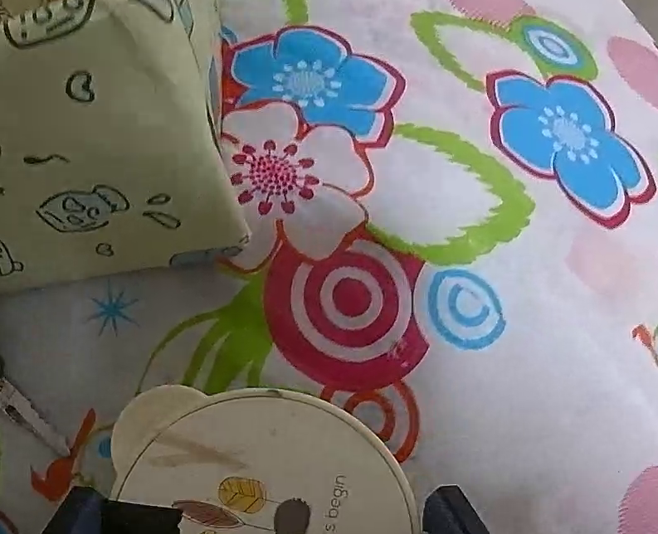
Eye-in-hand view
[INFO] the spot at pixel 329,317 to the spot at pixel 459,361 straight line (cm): 4.2
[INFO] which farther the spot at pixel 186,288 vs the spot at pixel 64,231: spot at pixel 186,288
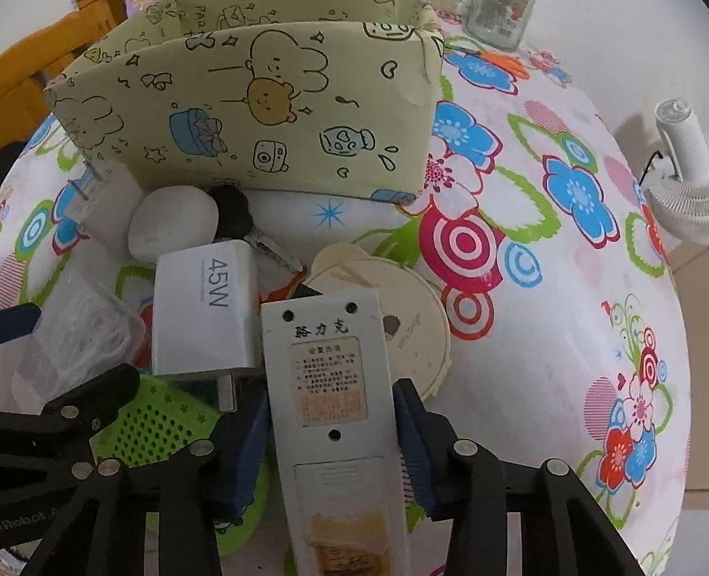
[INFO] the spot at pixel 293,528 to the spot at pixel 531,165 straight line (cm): 25.9
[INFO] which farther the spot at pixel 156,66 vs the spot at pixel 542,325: spot at pixel 542,325
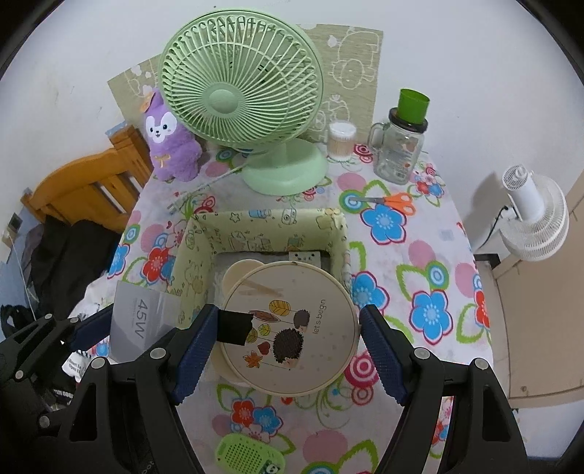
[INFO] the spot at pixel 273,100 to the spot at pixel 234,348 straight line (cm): 23.5
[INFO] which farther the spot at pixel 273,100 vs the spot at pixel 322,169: spot at pixel 322,169
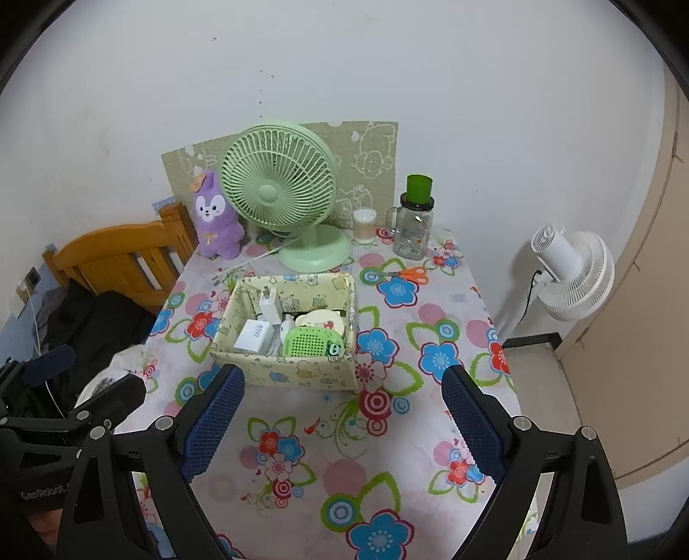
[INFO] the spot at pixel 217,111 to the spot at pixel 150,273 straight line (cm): 63.1
